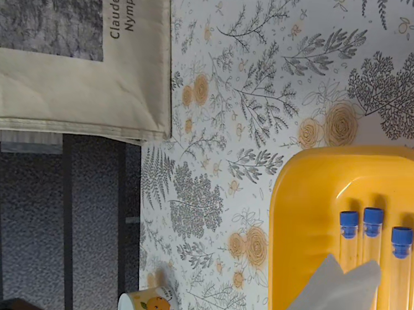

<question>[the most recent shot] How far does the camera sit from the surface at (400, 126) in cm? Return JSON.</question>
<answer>{"estimate_cm": 25.9}</answer>
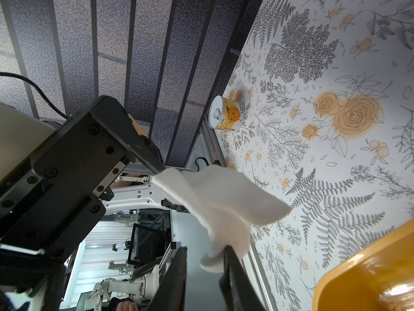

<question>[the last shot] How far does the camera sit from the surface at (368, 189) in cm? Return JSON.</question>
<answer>{"estimate_cm": 18.9}</answer>
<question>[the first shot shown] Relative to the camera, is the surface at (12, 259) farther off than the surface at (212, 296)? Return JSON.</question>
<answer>{"estimate": true}</answer>
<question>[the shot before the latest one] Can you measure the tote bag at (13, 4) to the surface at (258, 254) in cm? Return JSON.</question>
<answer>{"estimate_cm": 42.4}</answer>
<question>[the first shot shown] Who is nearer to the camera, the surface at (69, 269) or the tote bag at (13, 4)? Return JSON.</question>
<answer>{"estimate": "tote bag at (13, 4)"}</answer>
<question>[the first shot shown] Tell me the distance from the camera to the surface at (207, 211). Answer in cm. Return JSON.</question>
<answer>{"estimate_cm": 51.8}</answer>
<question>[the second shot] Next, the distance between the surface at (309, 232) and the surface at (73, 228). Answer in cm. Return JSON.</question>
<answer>{"estimate_cm": 27.2}</answer>
